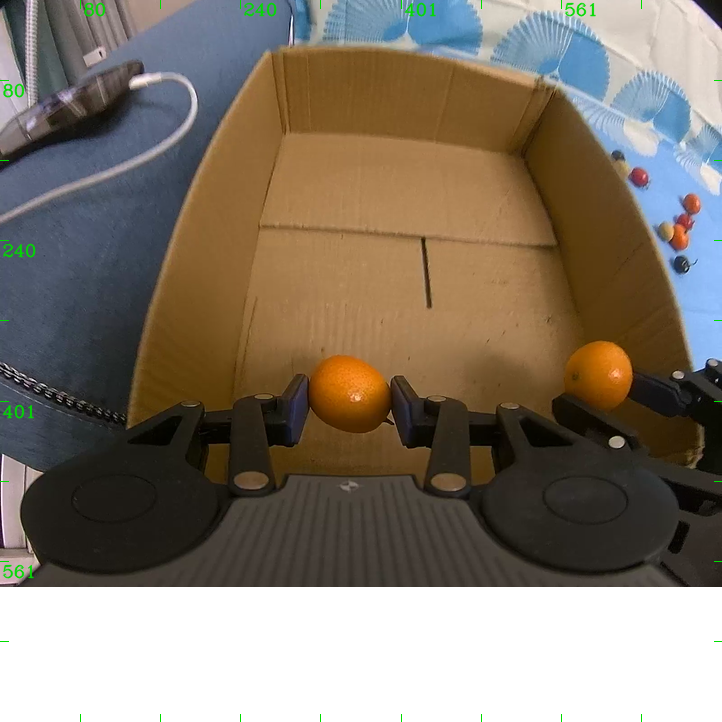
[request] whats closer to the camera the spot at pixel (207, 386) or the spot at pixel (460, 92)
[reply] the spot at pixel (207, 386)
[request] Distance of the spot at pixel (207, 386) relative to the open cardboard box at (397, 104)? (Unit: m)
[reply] ~0.293 m
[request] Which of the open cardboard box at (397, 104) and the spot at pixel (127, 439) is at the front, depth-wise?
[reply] the spot at pixel (127, 439)
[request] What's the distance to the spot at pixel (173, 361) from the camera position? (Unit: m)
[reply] ~0.135 m
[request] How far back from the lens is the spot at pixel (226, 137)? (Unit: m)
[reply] ~0.180 m
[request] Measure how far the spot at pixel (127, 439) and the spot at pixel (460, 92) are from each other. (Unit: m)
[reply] ~0.346 m
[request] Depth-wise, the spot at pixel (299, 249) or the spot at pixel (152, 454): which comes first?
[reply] the spot at pixel (152, 454)
